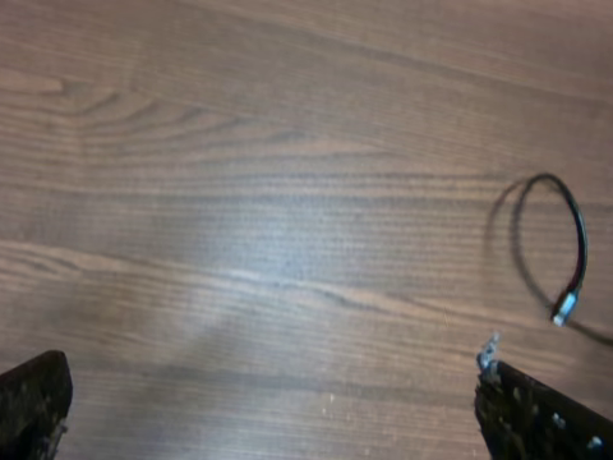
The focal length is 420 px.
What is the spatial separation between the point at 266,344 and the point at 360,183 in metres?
0.150

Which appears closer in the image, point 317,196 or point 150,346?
point 150,346

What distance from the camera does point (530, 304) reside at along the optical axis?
37.3 cm

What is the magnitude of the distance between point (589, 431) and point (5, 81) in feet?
1.207

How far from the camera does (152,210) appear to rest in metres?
0.299

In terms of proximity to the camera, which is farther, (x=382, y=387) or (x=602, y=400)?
(x=602, y=400)

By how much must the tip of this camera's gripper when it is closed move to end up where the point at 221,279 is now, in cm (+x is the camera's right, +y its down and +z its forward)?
(-5.6, 0.3, 21.0)

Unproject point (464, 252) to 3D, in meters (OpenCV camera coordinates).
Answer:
(0.134, 0.019, 0.363)

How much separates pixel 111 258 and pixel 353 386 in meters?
0.203

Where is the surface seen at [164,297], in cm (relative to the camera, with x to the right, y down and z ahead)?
(-10.3, 4.8, 29.2)

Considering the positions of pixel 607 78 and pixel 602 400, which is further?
pixel 607 78

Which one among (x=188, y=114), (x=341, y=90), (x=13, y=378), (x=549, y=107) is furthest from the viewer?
(x=549, y=107)

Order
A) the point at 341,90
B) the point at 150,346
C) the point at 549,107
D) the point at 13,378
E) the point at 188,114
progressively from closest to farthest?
1. the point at 13,378
2. the point at 150,346
3. the point at 188,114
4. the point at 341,90
5. the point at 549,107

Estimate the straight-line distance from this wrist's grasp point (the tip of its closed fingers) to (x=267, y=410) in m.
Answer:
0.228

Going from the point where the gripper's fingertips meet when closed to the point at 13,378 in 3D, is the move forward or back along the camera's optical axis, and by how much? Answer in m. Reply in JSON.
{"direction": "back", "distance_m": 0.021}

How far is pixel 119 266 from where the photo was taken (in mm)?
287

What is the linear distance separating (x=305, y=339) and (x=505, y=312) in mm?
178

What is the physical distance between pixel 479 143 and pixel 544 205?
0.084 meters

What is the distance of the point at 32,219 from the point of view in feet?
0.906

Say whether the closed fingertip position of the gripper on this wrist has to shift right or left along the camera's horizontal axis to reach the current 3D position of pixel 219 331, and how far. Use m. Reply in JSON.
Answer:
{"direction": "left", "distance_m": 0.057}

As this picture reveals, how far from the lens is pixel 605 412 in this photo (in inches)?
14.85

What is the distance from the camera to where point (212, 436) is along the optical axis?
28.7 centimetres

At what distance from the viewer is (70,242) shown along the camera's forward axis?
28.1 centimetres

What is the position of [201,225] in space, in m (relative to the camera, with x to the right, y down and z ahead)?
(-0.079, -0.003, 0.307)

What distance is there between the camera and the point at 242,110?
12.96 inches

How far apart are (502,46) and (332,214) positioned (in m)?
0.246

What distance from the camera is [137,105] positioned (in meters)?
0.307
